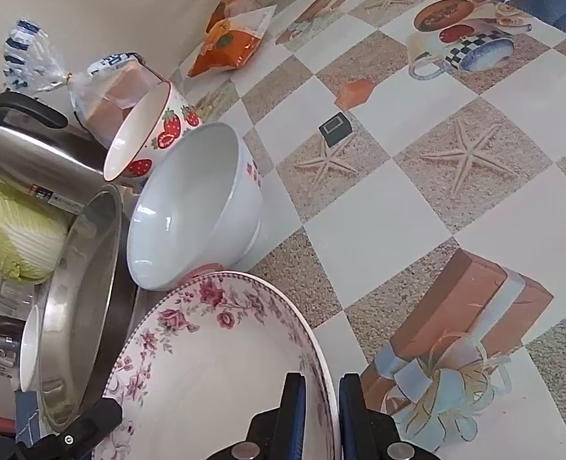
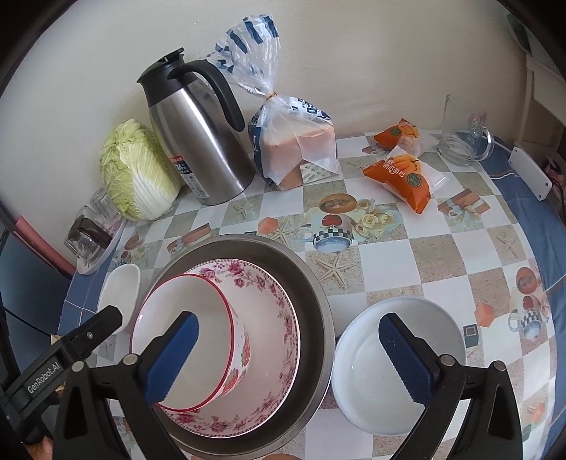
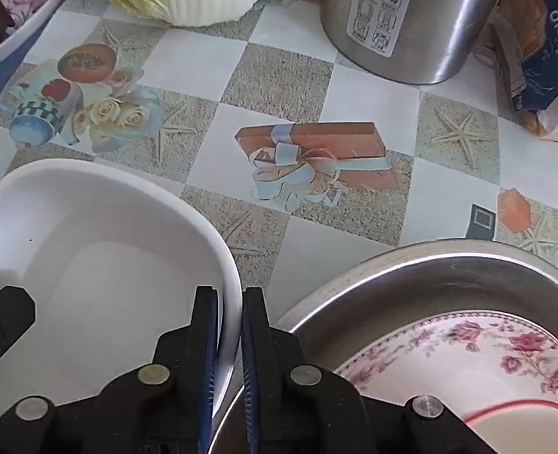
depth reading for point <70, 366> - 14.7 centimetres
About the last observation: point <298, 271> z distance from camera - 21.8 centimetres
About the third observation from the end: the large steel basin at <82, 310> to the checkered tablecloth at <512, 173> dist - 39.9 centimetres
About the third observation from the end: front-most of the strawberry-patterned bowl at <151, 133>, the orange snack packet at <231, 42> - the strawberry-patterned bowl
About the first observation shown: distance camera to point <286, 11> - 36.4 centimetres
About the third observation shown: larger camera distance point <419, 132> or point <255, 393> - point <419, 132>
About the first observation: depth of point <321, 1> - 32.8 centimetres
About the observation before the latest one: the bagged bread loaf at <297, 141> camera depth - 25.3 centimetres
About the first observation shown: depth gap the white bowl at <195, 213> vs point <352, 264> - 7.8 centimetres
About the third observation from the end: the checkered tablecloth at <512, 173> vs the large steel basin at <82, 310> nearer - the checkered tablecloth
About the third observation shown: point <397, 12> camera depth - 20.6 centimetres
